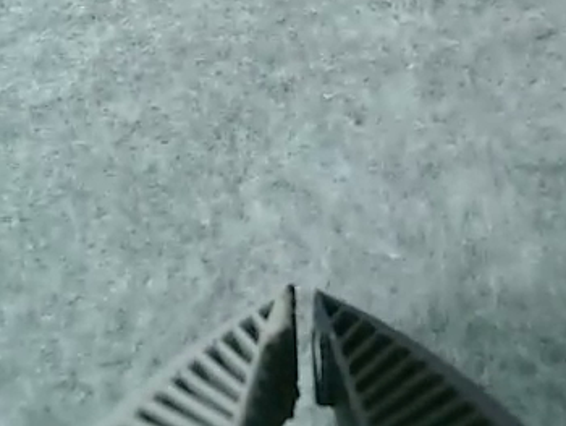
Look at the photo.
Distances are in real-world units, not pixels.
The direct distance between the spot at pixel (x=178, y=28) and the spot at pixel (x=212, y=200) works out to 5.5 cm.
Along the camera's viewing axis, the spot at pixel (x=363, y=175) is 18.3 cm out.
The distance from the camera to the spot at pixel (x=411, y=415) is 9.5 cm.
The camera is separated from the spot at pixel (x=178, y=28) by 21.0 cm.
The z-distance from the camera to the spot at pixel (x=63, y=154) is 20.0 cm.
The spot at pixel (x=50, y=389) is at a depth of 17.8 cm.
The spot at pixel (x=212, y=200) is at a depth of 18.7 cm.
